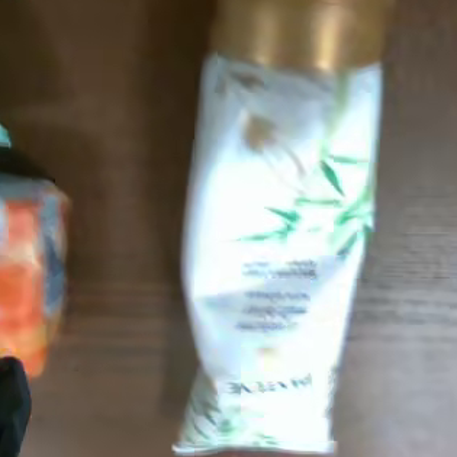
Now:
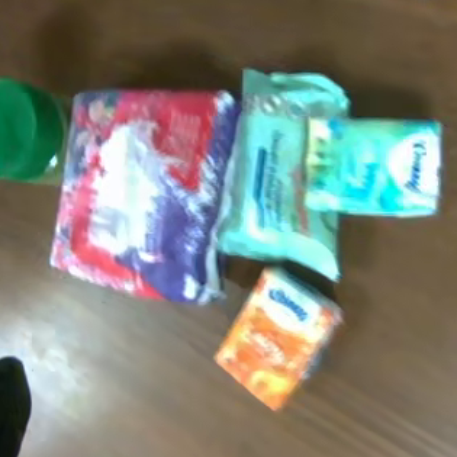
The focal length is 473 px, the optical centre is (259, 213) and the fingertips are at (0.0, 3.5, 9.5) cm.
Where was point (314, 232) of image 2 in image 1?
out of view
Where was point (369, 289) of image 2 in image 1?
[81, 125]
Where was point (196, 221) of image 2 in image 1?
out of view
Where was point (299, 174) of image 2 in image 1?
out of view
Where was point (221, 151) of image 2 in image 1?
out of view
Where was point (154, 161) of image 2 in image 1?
out of view
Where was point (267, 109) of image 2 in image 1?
out of view
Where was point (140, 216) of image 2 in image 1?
out of view
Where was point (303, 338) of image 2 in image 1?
[12, 265]
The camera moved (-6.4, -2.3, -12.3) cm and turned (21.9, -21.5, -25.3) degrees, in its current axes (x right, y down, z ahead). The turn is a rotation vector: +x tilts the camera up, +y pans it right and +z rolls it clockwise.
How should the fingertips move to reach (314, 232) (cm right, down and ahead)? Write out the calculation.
Same point in image 1: out of view, so can't triangulate
Estimated depth ≈ 28.6 cm
Right of the camera = (x - centre x) × depth / focal length = (314 - 259) × 28.6 / 473 = 3.3 cm
Down from the camera = (y - centre y) × depth / focal length = (232 - 213) × 28.6 / 473 = 1.1 cm
From the fingertips = (right, down, depth) - fingertips = (3.3, 1.1, 28.6) - (0.0, 3.5, 9.5) = (3.3, -2.4, 19.1) cm
Between the fingers? no
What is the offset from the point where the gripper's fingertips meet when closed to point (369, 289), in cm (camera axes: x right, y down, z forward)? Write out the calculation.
Same point in image 1: (81, 125)
Lens distortion: small
With the camera's turn undone = (81, 125) rotated by (-21.9, 21.5, 25.3) degrees = (276, 279)
Parallax in x = 276 - 369 = -93 px
Pixels from centre = 276 - 259 = 17 px
Depth = (focal length × move right - pixels from centre × move ahead) / parallax = (473 × (-6.4) - 17 × (-12.3)) / (-93) = (-3027.2 - (-209.1)) / (-93) = -2818.1 / (-93) = 30.3 cm
Right of the camera = (x - centre x) × depth / focal length = (369 - 259) × 30.3 / 473 = 7.0 cm
Down from the camera = (y - centre y) × depth / focal length = (289 - 213) × 30.3 / 473 = 4.9 cm
From the fingertips = (right, down, depth) - fingertips = (7.0, 4.9, 30.3) - (0.0, 3.5, 9.5) = (7.0, 1.4, 20.8) cm
Between the fingers? no
